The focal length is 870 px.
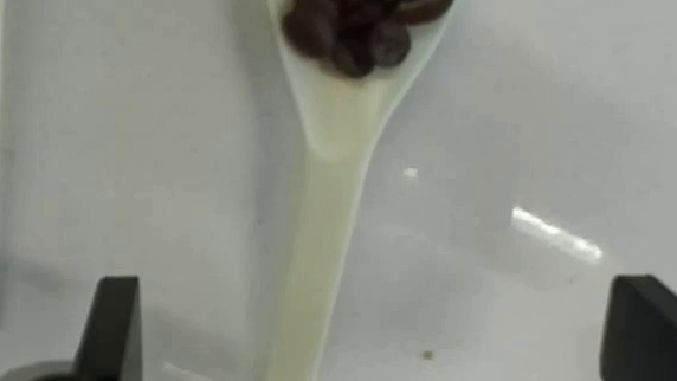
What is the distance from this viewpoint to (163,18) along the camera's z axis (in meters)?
0.160

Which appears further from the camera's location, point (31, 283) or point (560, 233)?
point (560, 233)

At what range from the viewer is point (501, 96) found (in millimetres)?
181

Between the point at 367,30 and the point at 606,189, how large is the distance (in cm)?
6.5

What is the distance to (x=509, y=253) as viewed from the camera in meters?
0.193

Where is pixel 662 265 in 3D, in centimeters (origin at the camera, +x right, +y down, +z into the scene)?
(7.0, 1.6, 20.2)

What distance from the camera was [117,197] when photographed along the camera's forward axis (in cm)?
17.0

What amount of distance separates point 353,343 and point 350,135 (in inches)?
1.88

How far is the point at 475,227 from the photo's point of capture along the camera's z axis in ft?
0.622

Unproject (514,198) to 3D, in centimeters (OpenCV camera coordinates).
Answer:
(3.6, 0.2, 18.9)

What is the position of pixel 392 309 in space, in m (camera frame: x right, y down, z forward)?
(0.011, 0.026, 0.192)

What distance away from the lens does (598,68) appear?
0.183 m

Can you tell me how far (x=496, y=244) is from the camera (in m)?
0.192

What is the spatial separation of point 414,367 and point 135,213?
0.237 feet

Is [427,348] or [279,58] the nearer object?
[279,58]

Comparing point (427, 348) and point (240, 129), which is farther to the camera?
point (427, 348)

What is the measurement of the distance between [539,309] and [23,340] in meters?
0.112

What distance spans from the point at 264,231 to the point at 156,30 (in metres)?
0.047

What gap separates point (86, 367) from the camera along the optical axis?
0.122 m

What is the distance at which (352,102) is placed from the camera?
173 millimetres

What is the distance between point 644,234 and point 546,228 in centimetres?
2.2
